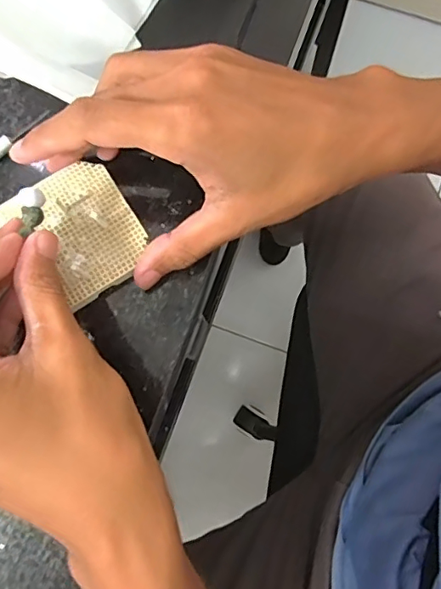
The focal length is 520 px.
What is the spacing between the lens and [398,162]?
241 millimetres

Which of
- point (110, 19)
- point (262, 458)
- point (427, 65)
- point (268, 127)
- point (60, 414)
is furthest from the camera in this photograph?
point (427, 65)

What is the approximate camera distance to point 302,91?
0.749 feet

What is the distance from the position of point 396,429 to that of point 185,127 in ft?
1.104

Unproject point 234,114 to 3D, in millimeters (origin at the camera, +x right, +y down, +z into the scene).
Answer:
(6, -75, 210)

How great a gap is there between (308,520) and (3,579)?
14.14 inches

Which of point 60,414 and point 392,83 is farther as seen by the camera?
point 392,83

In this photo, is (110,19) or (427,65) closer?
(110,19)

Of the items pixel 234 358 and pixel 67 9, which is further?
pixel 234 358

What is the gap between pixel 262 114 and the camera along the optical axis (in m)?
0.215

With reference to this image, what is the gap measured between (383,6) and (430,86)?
1.017m

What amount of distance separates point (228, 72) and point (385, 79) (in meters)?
0.081

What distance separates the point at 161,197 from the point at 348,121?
0.103 m

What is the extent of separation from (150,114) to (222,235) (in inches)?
2.56

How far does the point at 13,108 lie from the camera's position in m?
0.284

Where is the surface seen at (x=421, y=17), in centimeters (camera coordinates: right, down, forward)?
(43.8, -60.4, 109.6)

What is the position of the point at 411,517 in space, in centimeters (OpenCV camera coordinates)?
(14.0, 16.2, 38.5)

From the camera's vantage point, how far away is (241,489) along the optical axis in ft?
2.821

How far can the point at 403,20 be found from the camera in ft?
3.648

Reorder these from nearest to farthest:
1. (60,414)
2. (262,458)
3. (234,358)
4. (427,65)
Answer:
(60,414)
(262,458)
(234,358)
(427,65)

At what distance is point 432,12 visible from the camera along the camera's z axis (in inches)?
42.61

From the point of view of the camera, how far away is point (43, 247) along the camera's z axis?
22.2cm

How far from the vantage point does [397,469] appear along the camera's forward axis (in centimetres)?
41.2
